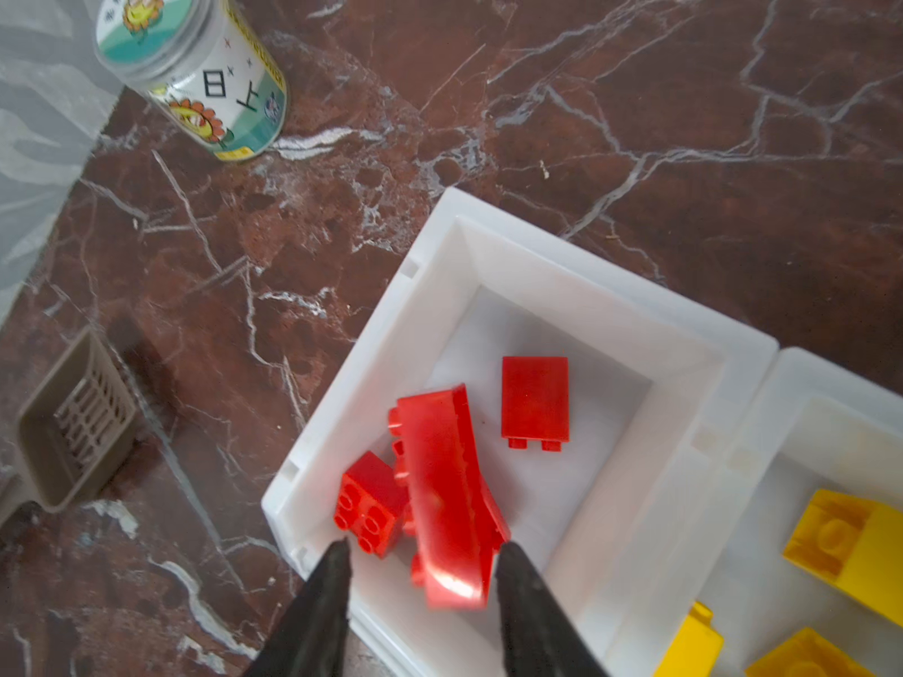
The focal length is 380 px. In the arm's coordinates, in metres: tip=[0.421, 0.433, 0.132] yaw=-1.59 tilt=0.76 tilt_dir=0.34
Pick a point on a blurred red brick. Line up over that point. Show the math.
Blurred red brick: at (448, 499)
Spot straight below the gripper: (463, 513)
Error right in the picture ≈ -0.006 m
Error up in the picture ≈ 0.005 m
Picture right, in the arm's axes = (cos(yaw), sin(yaw)) = (cos(-1.59), sin(-1.59)) = (-0.019, -1.000)
Picture up, in the arm's axes = (-sin(yaw), cos(yaw)) = (1.000, -0.019)
Move = error right × picture right + error up × picture up = -0.006 × (-0.019, -1.000) + 0.005 × (1.000, -0.019) = (0.005, 0.006) m
New position = tip + move = (0.421, 0.433) + (0.005, 0.006) = (0.426, 0.439) m
Distance to move = √(0.005² + 0.006²) = 0.008 m
Already lined up (within 0.02 m)? 0.008 < 0.02, so yes
